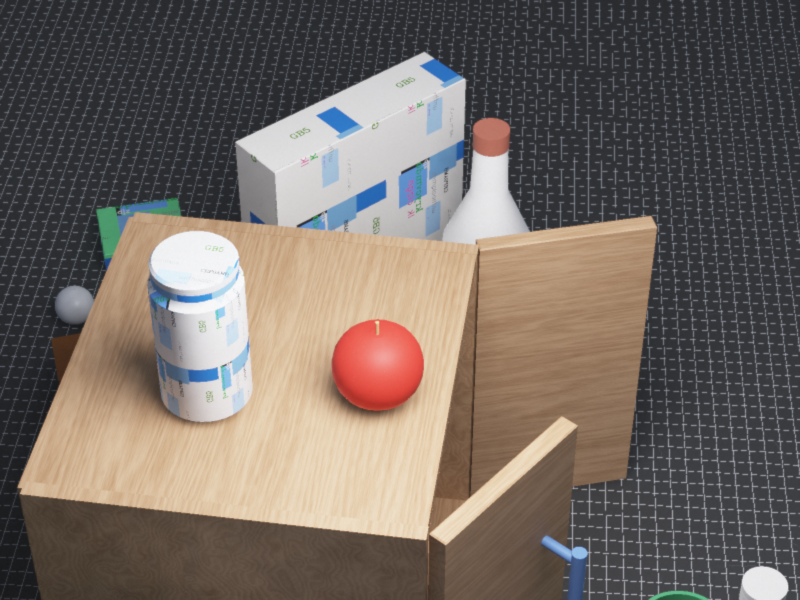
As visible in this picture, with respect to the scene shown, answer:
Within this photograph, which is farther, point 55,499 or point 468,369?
point 468,369

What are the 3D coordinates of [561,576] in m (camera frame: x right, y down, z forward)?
(0.119, 0.205, 1.322)

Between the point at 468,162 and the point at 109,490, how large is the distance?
82.8 centimetres

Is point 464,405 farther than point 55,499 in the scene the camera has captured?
Yes

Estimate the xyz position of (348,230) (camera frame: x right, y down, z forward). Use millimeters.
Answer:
(-44, -60, 1537)

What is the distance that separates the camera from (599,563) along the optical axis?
149.9cm

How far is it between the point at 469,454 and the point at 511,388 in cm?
7.5

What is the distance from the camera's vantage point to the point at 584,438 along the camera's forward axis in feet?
4.989

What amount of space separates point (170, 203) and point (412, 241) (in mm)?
517

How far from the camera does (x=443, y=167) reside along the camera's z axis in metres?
1.579

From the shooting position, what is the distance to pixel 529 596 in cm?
129.0

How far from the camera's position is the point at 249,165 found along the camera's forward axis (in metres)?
1.466

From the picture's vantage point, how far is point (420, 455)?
1.196 meters

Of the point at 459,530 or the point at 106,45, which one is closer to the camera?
the point at 459,530

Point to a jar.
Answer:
(200, 326)

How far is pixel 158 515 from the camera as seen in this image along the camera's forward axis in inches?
45.82

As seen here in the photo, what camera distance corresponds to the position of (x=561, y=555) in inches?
49.33

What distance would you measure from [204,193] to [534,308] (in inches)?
22.43
